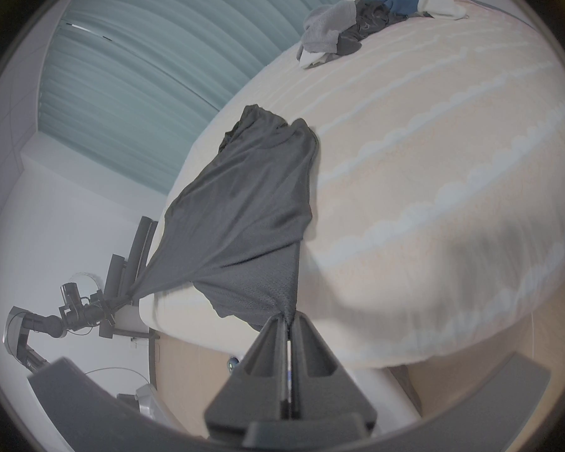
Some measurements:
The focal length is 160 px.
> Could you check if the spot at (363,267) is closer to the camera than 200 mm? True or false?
True.
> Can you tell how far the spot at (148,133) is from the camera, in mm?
Looks like 1404 mm.
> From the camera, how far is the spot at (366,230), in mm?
About 110 mm from the camera.
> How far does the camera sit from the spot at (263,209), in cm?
Depth: 17.8 cm.
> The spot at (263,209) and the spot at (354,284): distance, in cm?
The distance is about 11.9 cm.
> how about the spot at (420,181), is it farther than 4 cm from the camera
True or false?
True.
